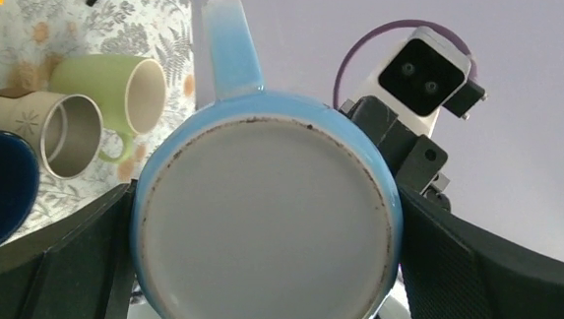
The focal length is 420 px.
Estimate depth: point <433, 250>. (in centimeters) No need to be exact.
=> 11 centimeters.
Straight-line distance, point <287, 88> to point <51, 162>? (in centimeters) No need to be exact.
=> 50 centimeters.
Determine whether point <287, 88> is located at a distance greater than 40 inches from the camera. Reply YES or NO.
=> NO.
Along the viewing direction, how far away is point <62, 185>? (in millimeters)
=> 486 millimeters.
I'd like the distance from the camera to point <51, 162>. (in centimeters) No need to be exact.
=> 40 centimeters.
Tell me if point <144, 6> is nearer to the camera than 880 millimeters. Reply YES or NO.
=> YES.
